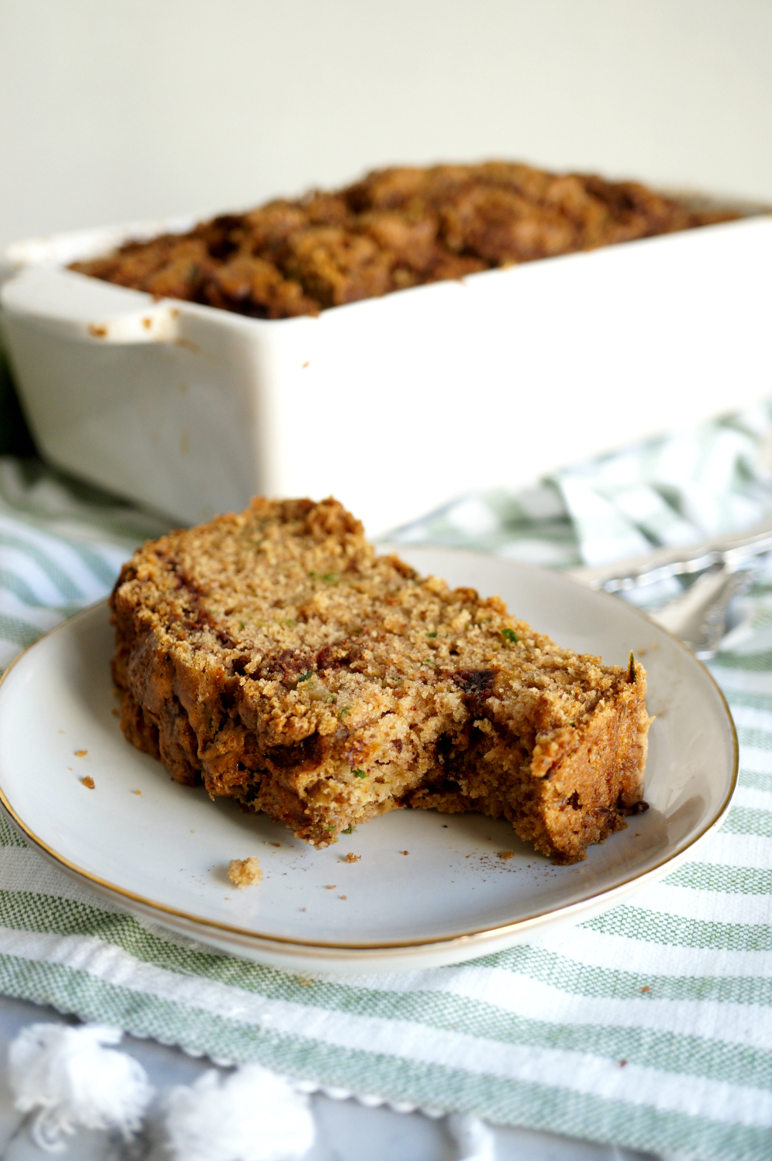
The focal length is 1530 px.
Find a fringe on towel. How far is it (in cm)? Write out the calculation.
Position in the image: (76, 1081)
Edge pixels: (8, 1060), (147, 1104)
Apparent size = √((147 - 8)² + (1104 - 1060)²) = 146 px
Real size ≈ 2.6 cm
Depth = focal length · real size / apparent size = 1530 · 2.6 / 146 = 27.2 cm
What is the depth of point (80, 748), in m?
0.336
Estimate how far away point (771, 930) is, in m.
0.304
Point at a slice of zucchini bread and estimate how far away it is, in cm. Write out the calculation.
Position in the image: (366, 684)
Edge pixels: (115, 609), (640, 772)
Apparent size = √((640 - 115)² + (772 - 609)²) = 550 px
Real size ≈ 11.5 cm
Depth = focal length · real size / apparent size = 1530 · 11.5 / 550 = 32.0 cm
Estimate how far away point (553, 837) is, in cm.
30.1
